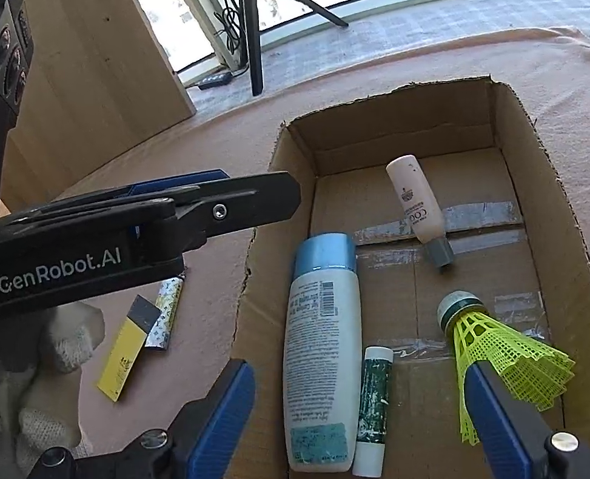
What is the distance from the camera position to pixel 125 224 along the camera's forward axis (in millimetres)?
85

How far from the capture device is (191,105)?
530 millimetres

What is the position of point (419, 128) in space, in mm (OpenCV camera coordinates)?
(92, -86, 265)

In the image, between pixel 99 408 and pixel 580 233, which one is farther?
pixel 99 408

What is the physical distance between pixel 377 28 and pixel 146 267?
1.716ft

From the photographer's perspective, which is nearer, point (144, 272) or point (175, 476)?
point (175, 476)

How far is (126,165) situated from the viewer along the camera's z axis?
54.5cm

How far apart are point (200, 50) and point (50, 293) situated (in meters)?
0.656

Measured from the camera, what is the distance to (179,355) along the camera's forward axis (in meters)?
0.279

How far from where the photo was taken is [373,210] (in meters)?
0.270

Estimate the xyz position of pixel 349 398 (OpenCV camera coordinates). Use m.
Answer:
(0.026, 0.080, 0.176)

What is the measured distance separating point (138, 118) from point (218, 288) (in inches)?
15.09

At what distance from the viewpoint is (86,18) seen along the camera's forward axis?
42.4cm

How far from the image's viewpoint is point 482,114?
0.242 metres

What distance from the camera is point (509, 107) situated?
21.0 cm

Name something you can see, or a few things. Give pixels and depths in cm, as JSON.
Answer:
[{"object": "cardboard box", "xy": [578, 235], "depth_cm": 13.3}, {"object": "blue cap", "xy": [325, 254], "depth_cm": 23.0}]

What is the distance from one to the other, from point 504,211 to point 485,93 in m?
0.088

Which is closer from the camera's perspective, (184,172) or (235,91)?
(184,172)
